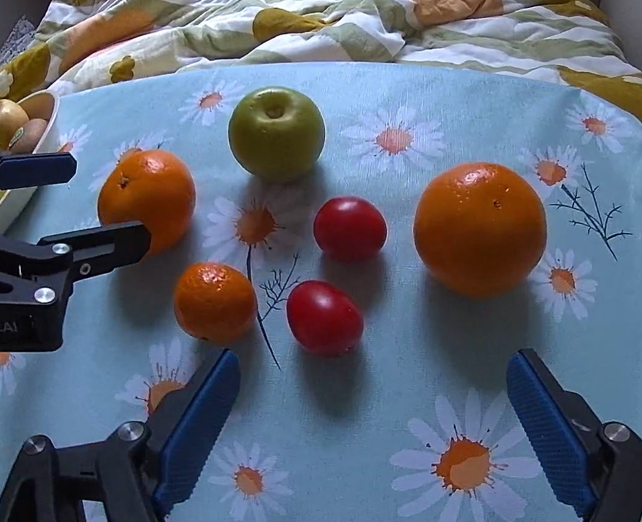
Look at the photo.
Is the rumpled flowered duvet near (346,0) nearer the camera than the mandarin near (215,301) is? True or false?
False.

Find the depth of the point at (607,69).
431 mm.

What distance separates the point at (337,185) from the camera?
207 mm.

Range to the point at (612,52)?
474 mm.

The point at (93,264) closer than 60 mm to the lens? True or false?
False.

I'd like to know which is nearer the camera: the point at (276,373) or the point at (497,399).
The point at (497,399).

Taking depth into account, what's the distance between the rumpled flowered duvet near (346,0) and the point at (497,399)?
816 mm.

